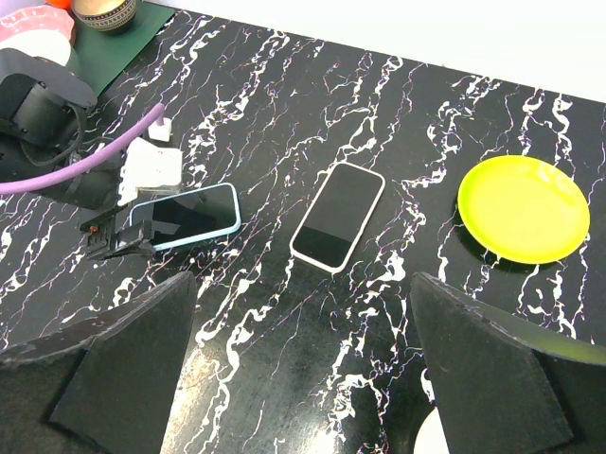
How far away from the viewer does the surface at <129, 23> sit in metres? Number only.

0.697

How far away from the viewer does the surface at <343, 440> sit in metres? Number only.

0.380

How far away from the viewer does the surface at <557, 222> sit in metres? Number only.

0.449

How far away from the viewer does the surface at <583, 284> sit in metres? Number only.

0.422

How far away from the viewer does the surface at <120, 273> sit in metres? Number only.

0.490

How far away from the viewer does the surface at <274, 324> sit in metres? Number only.

0.440

